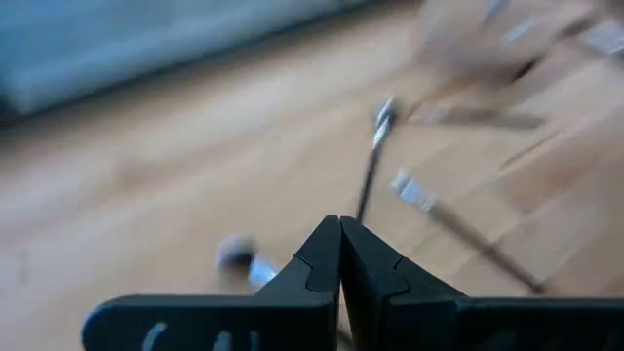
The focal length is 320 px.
(1) which one is more distant the surface at column 559, row 155 or the surface at column 143, row 191
a) the surface at column 559, row 155 b) the surface at column 143, row 191
Solution: a)
(2) How far does the camera sit from the surface at column 135, row 166?
a) 38.2 centimeters b) 16.0 centimeters c) 24.8 centimeters
Solution: c)
(3) How far off is the surface at column 440, row 230 from whoever took this picture?
a) 83.9 centimeters b) 25.4 centimeters c) 152.4 centimeters d) 46.2 centimeters
Solution: b)
(4) How far off is the surface at column 64, row 64 from whoever took this picture?
a) 12.3 centimeters b) 56.5 centimeters c) 26.4 centimeters
Solution: c)
(5) How far from the camera would you say the surface at column 240, row 151 is?
a) 26.3 centimeters b) 15.1 centimeters
Solution: a)
(6) I want to know how far the surface at column 440, row 230 is from the surface at column 559, row 155.
a) 7.7 centimeters b) 15.4 centimeters
Solution: b)
(7) Q: distance between the surface at column 143, row 191 and the surface at column 51, row 144?
a) 14.0 centimeters b) 8.6 centimeters
Solution: b)
